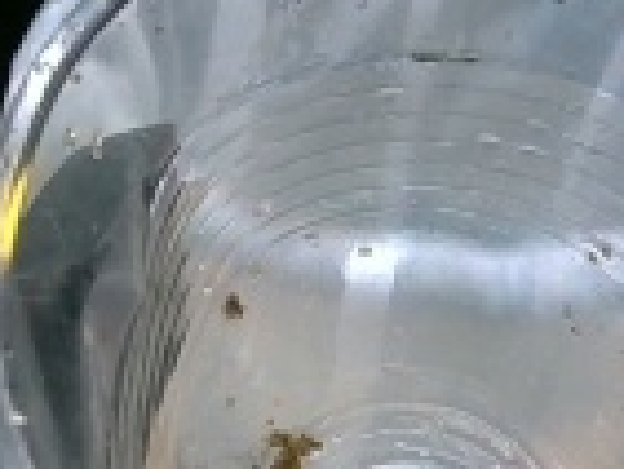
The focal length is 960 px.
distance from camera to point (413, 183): 156 mm.
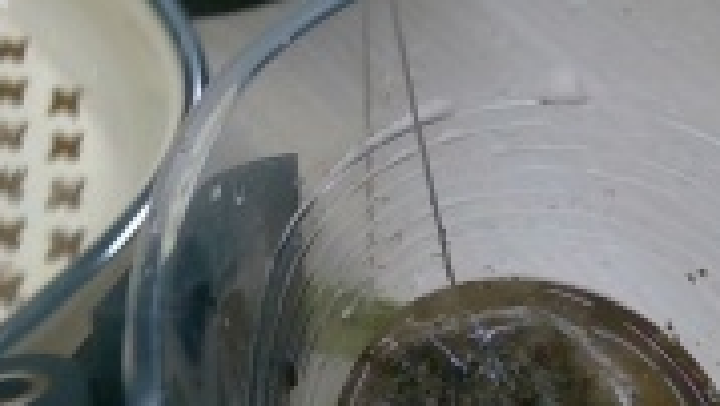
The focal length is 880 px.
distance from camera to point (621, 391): 158 mm.
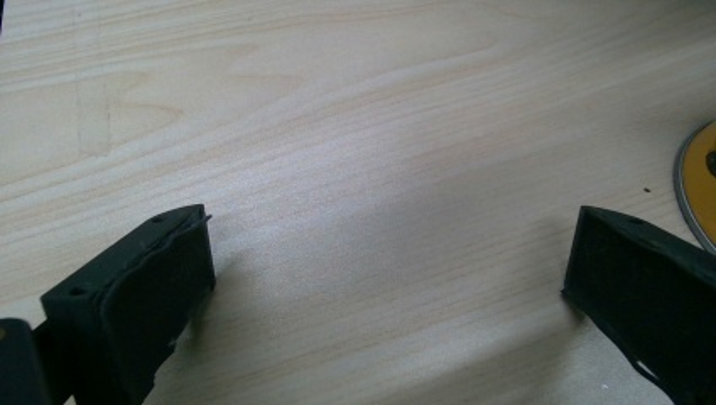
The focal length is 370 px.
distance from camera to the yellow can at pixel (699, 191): 120 mm.
